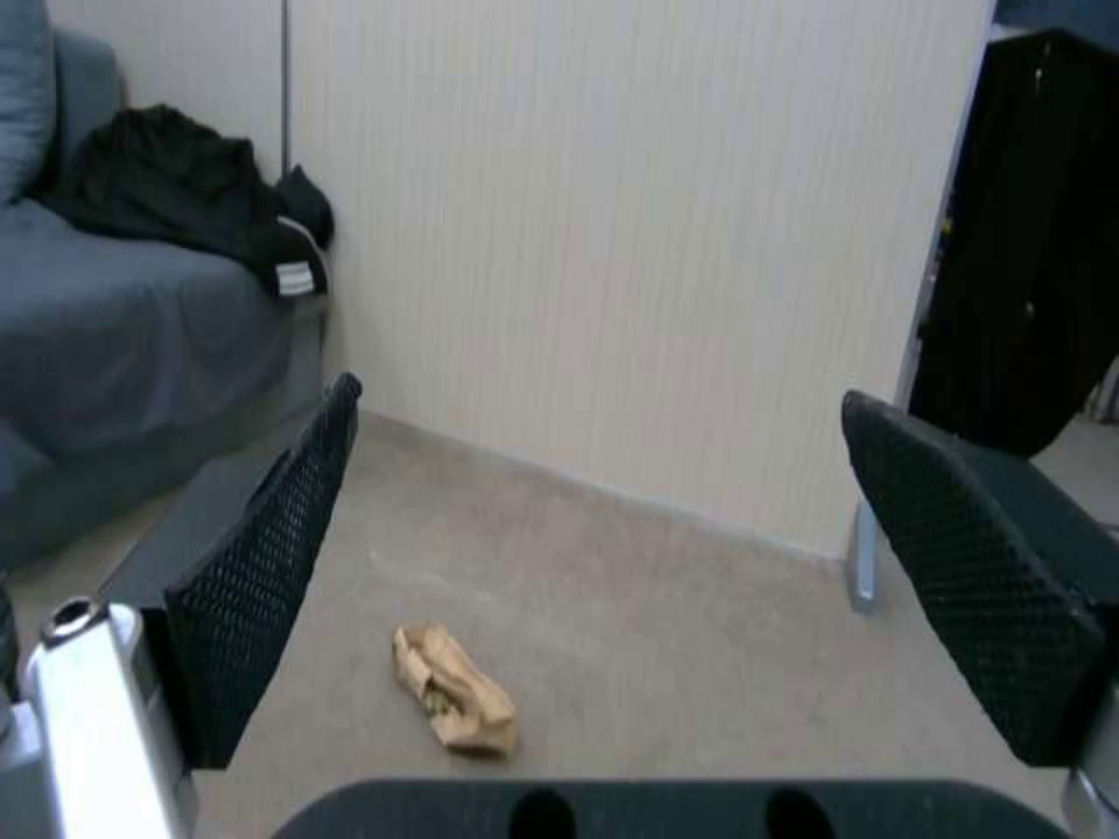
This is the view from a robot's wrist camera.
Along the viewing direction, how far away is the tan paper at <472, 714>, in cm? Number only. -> 63.8
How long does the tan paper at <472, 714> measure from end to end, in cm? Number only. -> 18.4
